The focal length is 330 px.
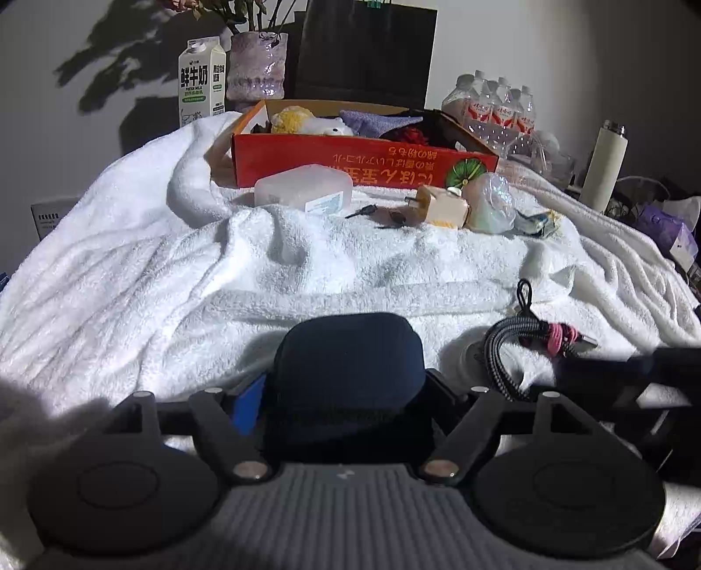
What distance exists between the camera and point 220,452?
65 millimetres

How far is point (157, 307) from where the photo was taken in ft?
0.571

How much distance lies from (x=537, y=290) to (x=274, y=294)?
0.199 meters

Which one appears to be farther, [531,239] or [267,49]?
[267,49]

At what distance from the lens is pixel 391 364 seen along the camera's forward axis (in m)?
0.130

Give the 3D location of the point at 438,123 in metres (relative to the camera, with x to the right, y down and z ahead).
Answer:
(0.155, -0.288, 0.490)

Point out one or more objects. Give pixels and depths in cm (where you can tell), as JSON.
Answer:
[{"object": "milk carton", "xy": [201, 79], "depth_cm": 45.3}, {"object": "coiled black braided cable", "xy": [503, 347]}, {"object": "white towel", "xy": [175, 280], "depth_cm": 19.2}, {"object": "clear wrapped ball", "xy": [491, 201]}, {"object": "plug adapter", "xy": [438, 205], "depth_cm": 29.2}, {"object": "dark blue zip pouch", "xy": [348, 368], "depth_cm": 12.9}]

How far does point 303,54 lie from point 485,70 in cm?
41.2

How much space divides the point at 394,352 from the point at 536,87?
81.7cm

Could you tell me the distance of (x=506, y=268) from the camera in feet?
0.866

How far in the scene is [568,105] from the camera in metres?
0.595

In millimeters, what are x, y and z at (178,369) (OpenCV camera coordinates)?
(-91, 41, 157)

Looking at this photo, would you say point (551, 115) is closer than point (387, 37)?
No

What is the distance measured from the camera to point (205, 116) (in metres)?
0.497

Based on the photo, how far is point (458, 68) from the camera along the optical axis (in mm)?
579

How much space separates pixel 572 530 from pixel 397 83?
2.145 feet

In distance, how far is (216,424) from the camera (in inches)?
3.08

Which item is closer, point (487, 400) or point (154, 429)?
point (154, 429)
